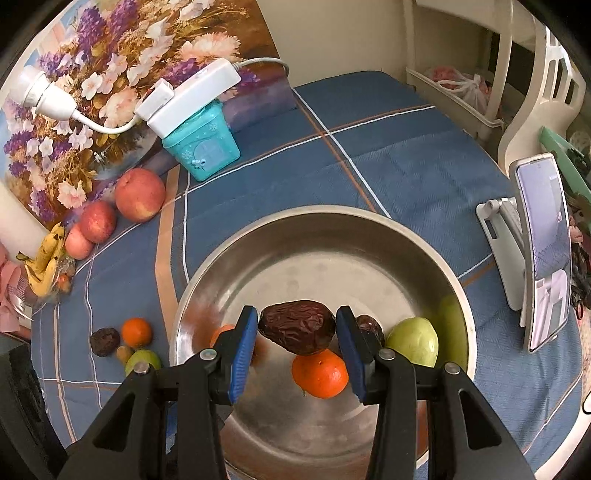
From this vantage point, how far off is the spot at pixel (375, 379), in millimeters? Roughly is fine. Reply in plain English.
In camera coordinates, the spot at pixel (375, 379) has a depth of 68 mm.

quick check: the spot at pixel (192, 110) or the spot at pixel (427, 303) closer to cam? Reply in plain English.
Of the spot at pixel (192, 110) and the spot at pixel (427, 303), the shallower in depth is the spot at pixel (427, 303).

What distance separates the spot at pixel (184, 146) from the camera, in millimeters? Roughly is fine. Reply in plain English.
The image puts the spot at pixel (184, 146) at a depth of 217 mm.

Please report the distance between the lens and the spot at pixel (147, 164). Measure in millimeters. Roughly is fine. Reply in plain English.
The spot at pixel (147, 164) appears at a camera distance of 292 mm.

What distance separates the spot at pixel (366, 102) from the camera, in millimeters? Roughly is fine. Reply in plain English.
In camera coordinates, the spot at pixel (366, 102) has a depth of 268 mm.

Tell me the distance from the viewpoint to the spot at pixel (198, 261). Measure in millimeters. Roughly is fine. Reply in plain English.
In this image, the depth of the spot at pixel (198, 261) is roughly 214 mm.

